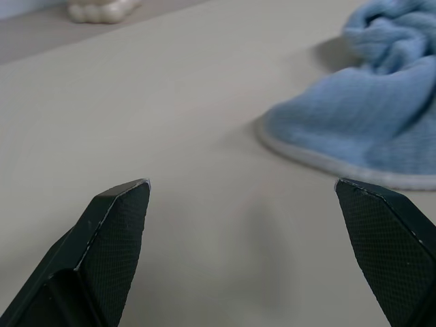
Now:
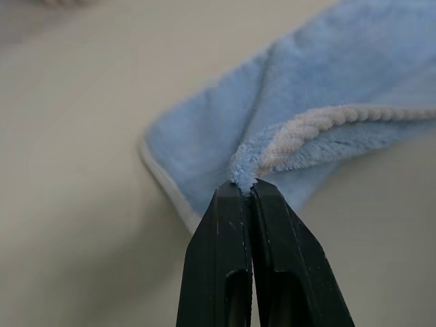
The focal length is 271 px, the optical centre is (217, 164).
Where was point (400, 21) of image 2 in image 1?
out of view
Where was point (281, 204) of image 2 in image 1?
on the gripper
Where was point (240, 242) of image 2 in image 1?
on the gripper
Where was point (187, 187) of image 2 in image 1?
hidden
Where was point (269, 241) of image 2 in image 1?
on the gripper
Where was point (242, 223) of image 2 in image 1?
on the gripper
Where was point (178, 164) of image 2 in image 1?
hidden
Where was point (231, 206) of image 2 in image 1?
on the gripper
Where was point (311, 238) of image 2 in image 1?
on the gripper
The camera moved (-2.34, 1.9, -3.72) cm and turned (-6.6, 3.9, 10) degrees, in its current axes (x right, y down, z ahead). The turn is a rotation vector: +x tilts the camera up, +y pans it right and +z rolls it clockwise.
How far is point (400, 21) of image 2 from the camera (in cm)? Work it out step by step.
In image 1: out of view, so can't triangulate
Estimated depth ~ 22.4 cm
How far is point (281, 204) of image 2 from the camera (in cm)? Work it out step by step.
In image 1: it moves with the camera, so can't triangulate
Estimated depth ~ 7.5 cm
